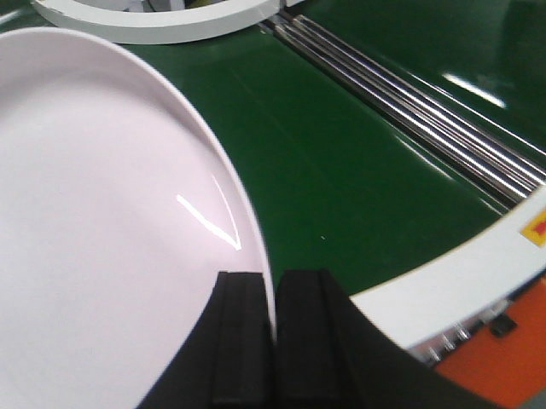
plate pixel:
<101, 214>
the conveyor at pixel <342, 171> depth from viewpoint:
0.52 meters
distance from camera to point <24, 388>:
0.16 meters
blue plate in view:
0
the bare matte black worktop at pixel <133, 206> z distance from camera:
not in view
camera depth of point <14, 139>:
0.17 meters
